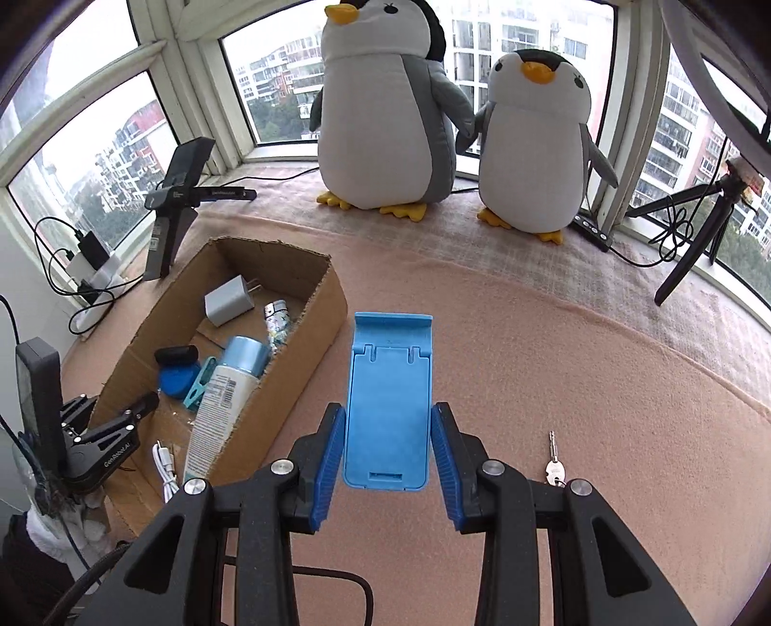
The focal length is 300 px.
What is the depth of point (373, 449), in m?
0.109
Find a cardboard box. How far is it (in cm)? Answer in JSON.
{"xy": [318, 337], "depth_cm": 22.2}
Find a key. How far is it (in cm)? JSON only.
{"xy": [554, 465], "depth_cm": 17.6}
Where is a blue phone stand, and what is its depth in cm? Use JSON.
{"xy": [391, 400], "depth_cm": 11.7}
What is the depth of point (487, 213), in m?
0.316
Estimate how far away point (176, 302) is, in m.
0.247
